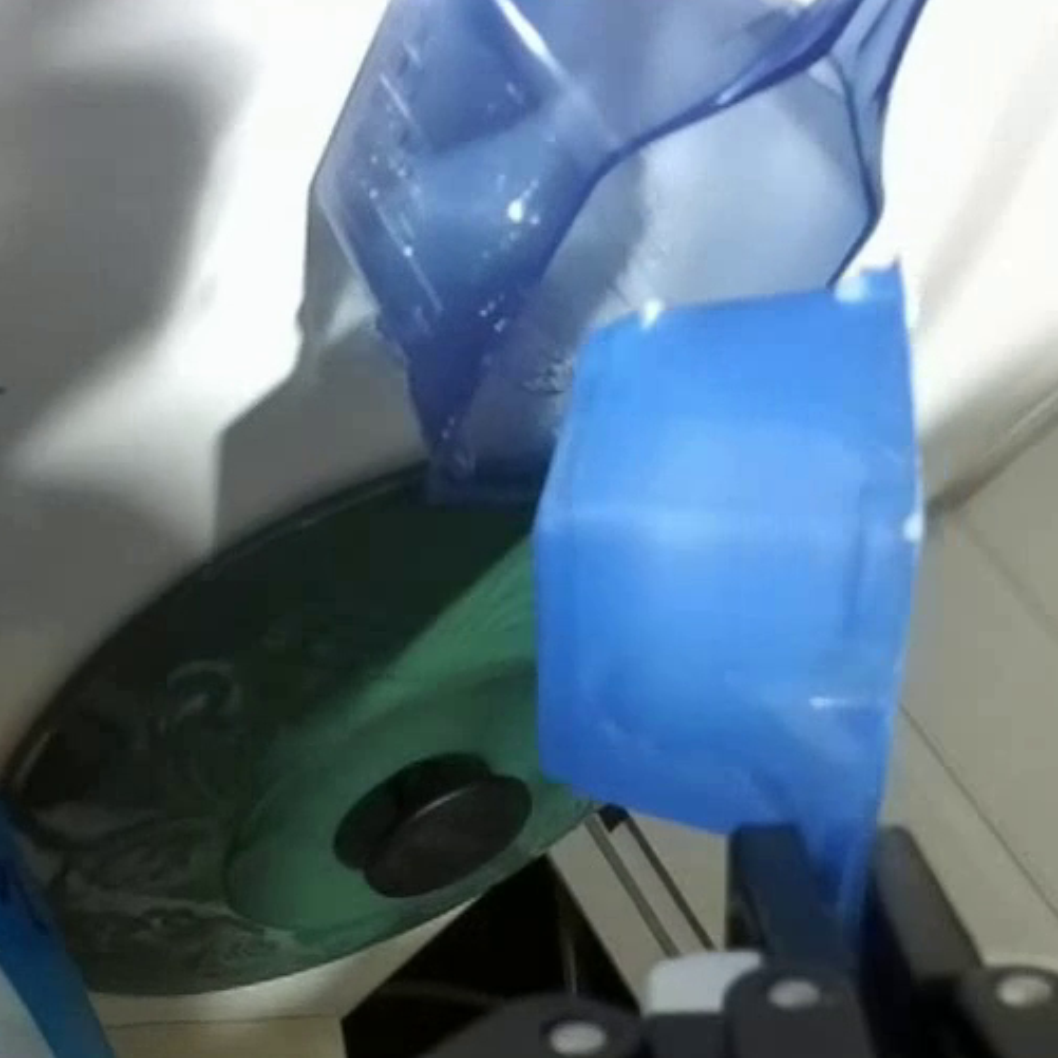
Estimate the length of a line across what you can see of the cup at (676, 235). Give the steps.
Actual span ≈ 9.2 cm
Endpoints: (334, 235), (871, 235)
Apparent span = 871 - 334 = 537 px
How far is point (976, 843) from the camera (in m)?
1.533
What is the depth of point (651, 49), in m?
0.226
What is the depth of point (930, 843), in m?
1.552
